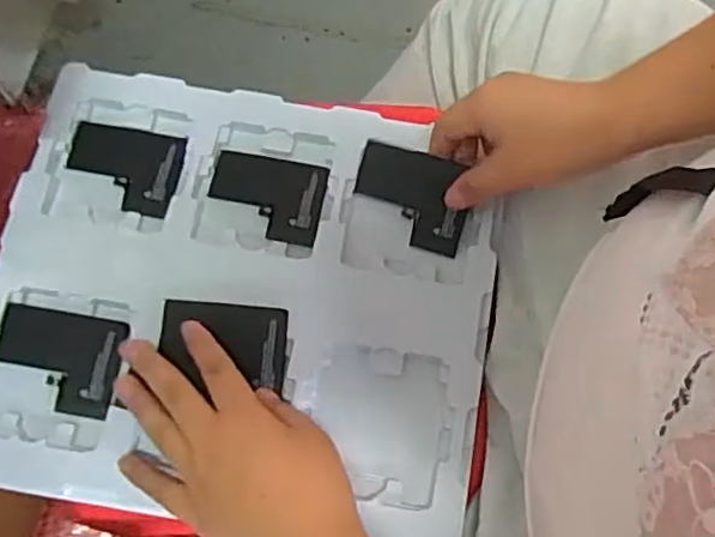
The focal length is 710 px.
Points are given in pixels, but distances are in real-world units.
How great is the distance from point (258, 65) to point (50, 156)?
66.6 centimetres

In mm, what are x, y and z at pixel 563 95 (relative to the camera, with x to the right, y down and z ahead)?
(115, -97, 394)

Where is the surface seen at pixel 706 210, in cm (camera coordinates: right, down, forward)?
(13.8, -2.3, 27.6)

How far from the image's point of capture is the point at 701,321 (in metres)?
0.256

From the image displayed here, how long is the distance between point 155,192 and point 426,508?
0.269 meters

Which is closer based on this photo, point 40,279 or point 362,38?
point 40,279

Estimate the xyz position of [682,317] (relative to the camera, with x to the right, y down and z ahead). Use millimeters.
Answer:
(121, 18, 259)

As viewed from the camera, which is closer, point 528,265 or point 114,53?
point 528,265

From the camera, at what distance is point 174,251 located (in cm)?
46.2

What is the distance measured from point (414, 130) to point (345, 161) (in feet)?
0.178

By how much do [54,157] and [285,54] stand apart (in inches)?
26.88

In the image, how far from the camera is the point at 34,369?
0.445 metres

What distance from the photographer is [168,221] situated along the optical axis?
18.75 inches

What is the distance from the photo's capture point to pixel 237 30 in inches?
44.63

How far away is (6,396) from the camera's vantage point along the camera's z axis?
440 millimetres

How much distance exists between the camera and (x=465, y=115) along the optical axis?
1.404ft

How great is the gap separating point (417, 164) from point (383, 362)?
133 millimetres

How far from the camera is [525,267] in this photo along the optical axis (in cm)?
47.7

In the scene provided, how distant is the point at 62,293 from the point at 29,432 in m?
0.086

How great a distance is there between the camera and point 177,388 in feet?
1.282

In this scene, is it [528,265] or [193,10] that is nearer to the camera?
[528,265]

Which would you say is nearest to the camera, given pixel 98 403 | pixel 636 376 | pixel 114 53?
pixel 636 376

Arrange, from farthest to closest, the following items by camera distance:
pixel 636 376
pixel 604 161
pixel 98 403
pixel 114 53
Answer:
pixel 114 53 > pixel 98 403 > pixel 604 161 > pixel 636 376
